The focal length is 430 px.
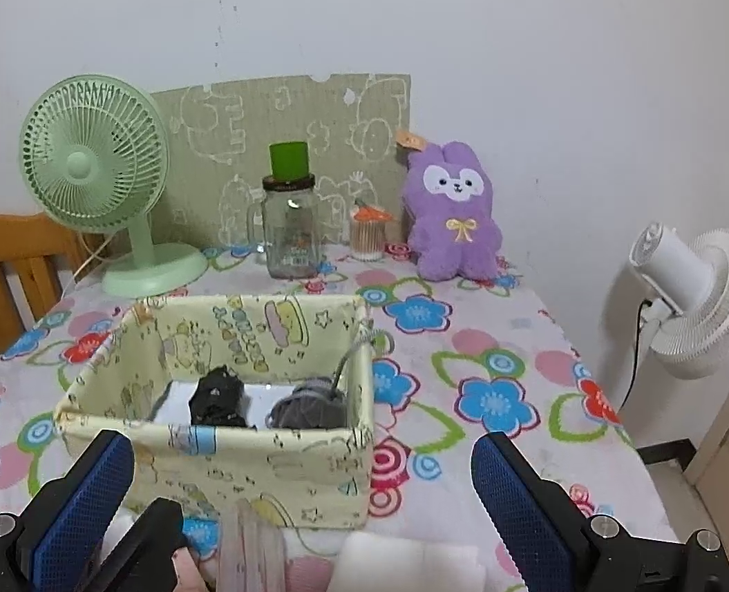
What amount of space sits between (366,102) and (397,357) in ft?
1.342

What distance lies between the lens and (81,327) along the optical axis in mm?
471

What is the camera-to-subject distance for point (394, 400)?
0.371 meters

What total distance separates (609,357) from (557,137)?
516 millimetres

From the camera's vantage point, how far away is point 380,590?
19.4 cm

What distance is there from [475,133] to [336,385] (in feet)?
1.676

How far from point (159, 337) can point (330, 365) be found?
6.00 inches

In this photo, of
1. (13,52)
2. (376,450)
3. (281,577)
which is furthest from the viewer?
(13,52)

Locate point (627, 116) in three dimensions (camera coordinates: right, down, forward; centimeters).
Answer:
(49.7, -33.0, 62.8)

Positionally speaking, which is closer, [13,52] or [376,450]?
[376,450]

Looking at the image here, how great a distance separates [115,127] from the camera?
0.401m

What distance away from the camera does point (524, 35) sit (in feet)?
1.865

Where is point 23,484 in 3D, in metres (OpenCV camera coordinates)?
(-0.280, 0.158, 0.245)

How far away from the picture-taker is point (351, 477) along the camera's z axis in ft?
0.728

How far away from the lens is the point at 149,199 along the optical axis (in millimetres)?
480

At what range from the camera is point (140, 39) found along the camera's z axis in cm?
53.2

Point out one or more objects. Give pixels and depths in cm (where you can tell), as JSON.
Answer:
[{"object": "white fan", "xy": [703, 302]}, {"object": "purple plush bunny", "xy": [454, 213], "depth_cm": 57.5}, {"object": "pale yellow fabric basket", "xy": [236, 464], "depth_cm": 21.5}, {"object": "folded white cloth", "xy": [401, 588], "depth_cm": 19.4}]

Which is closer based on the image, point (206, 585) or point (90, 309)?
point (206, 585)
